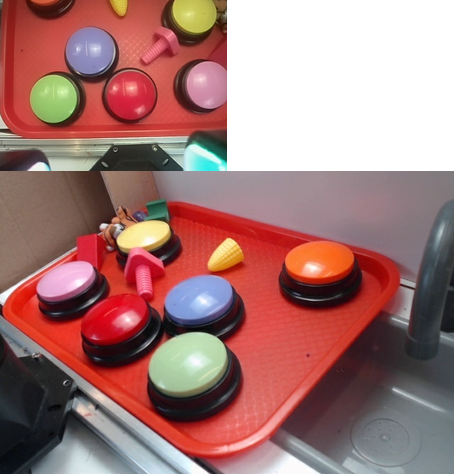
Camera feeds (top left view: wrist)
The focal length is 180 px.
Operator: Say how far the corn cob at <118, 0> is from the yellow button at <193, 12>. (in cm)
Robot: about 11.8 cm
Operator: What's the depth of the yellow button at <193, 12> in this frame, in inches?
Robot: about 10.5 in
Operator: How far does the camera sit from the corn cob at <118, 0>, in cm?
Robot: about 28.5 cm
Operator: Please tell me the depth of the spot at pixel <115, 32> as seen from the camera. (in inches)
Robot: about 12.0 in
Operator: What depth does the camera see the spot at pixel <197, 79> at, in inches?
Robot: about 10.4 in
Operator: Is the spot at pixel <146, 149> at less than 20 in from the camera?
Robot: yes
